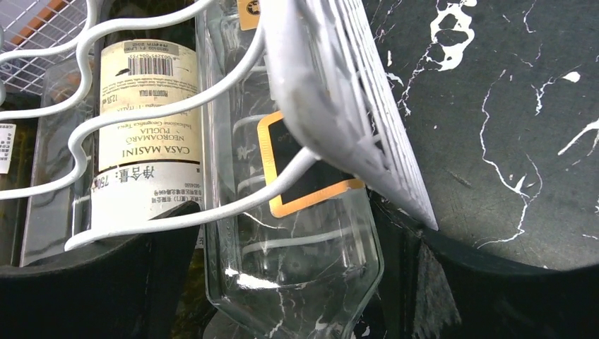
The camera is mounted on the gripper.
**Coming at the white label at (7, 127) from the side nearest the gripper: is that from the left or right in the image?**
right

**If the wine bottle at (148, 166) and the white label at (7, 127) were towed in a line straight toward the camera, would the wine bottle at (148, 166) be in front?**
yes

**If the white label at (7, 127) and the wine bottle at (148, 166) were packed into a tray keeping their left-to-right order from the photo, which end would the wine bottle at (148, 166) go in, right or left?**
right

